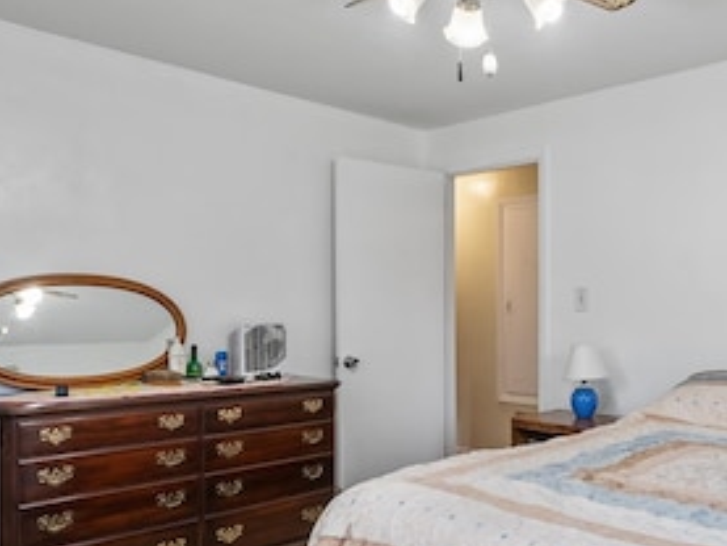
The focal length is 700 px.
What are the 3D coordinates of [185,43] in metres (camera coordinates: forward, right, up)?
(3.42, -0.77, 1.04)

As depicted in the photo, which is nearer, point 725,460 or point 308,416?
point 725,460

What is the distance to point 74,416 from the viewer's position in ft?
9.44

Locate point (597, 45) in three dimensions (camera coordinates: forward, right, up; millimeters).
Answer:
(3122, 1086, 1037)

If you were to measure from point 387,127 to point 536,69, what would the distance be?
1.36m

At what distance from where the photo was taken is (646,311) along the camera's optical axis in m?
3.49

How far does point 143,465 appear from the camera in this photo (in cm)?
302

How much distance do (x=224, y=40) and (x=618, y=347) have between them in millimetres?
2462

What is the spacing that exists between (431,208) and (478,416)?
207 cm

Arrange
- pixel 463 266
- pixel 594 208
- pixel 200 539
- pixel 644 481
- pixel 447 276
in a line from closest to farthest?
pixel 644 481 → pixel 200 539 → pixel 594 208 → pixel 447 276 → pixel 463 266

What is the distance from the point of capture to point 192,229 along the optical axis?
3.79m

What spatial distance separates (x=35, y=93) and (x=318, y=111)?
4.87ft

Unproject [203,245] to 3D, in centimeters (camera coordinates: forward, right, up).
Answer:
(382, -79, 13)

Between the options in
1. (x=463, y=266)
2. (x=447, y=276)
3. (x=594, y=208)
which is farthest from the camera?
(x=463, y=266)

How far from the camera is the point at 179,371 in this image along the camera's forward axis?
3589 millimetres

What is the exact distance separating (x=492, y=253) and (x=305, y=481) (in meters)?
2.89

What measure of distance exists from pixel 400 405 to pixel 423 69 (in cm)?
203

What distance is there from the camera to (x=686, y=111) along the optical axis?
338cm

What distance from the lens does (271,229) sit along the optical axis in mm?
4062

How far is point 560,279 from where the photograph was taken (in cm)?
391

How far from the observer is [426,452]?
4490mm

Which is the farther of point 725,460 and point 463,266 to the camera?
point 463,266

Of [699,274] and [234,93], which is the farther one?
[234,93]
